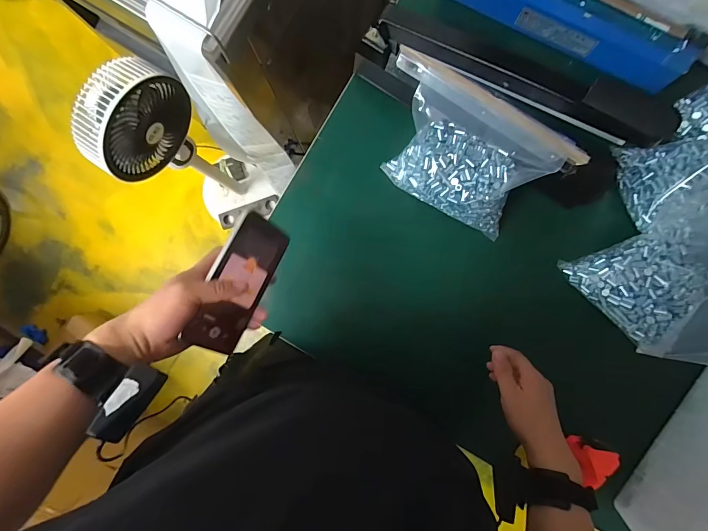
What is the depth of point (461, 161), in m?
0.559
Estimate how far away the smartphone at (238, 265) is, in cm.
43.8
